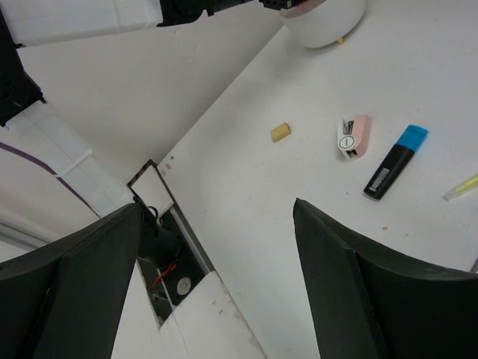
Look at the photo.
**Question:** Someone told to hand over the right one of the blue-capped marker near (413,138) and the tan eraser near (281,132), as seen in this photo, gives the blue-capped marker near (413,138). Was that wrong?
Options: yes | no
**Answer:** no

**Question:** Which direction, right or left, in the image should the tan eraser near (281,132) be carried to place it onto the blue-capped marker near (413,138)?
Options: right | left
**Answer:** right

